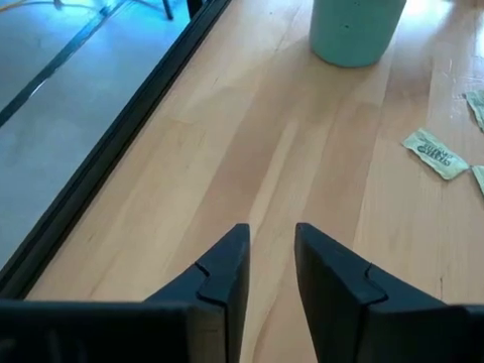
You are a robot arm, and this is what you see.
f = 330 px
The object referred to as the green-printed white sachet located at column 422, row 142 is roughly 0.059 m long.
